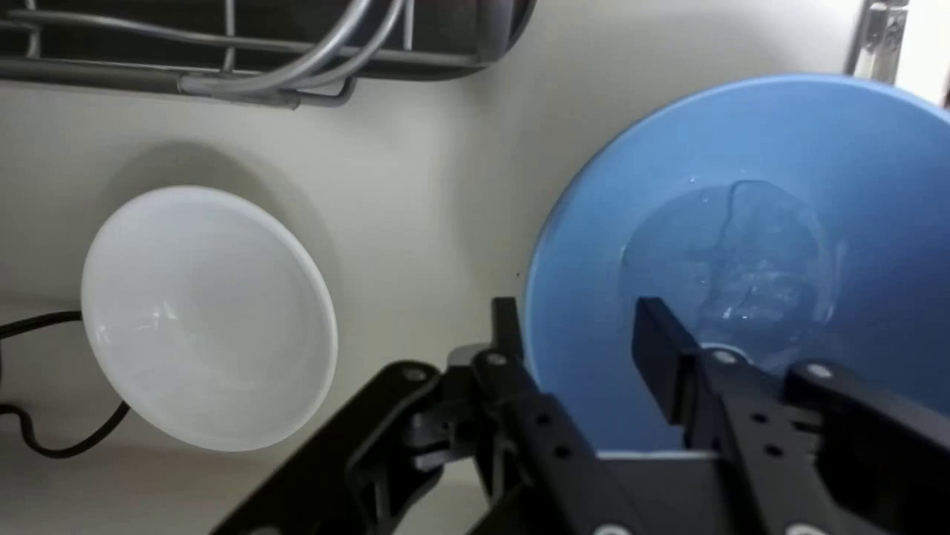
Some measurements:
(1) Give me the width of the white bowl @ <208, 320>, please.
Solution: 0.139 m.
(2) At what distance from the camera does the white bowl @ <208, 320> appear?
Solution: 0.299 m.
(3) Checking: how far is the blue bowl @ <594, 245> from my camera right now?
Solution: 0.219 m.
